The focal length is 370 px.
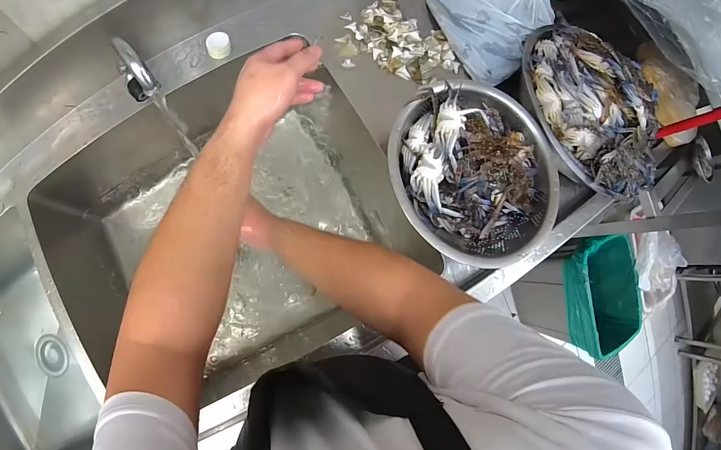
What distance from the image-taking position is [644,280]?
104.2 centimetres

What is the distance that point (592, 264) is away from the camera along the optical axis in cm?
121.4

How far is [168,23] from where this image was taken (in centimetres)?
50.4

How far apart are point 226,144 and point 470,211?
1.190ft

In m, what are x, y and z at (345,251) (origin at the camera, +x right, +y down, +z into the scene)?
(-0.017, 0.029, 0.422)

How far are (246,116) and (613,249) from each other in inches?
51.06

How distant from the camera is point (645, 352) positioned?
170.7 centimetres

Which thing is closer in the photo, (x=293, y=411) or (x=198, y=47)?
(x=293, y=411)

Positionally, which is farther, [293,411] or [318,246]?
[318,246]

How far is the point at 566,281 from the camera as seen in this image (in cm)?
113.4

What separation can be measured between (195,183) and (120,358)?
0.168 meters

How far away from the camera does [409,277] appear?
369 mm

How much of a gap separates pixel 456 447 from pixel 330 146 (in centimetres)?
74.2

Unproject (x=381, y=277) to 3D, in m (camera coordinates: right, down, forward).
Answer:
(0.022, 0.054, 0.385)

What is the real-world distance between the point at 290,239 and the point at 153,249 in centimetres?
20.1

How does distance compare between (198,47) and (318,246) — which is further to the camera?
(198,47)

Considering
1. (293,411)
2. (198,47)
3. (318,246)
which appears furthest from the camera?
(198,47)

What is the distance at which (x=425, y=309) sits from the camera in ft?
1.138

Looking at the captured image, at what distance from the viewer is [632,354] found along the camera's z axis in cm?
165.9

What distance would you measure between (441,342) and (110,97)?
2.160 ft

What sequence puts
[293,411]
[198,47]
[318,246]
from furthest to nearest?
[198,47]
[318,246]
[293,411]

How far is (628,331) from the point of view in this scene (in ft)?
3.958

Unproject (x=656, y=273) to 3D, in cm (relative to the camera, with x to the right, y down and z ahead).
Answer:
(108.2, 12.7, 102.5)
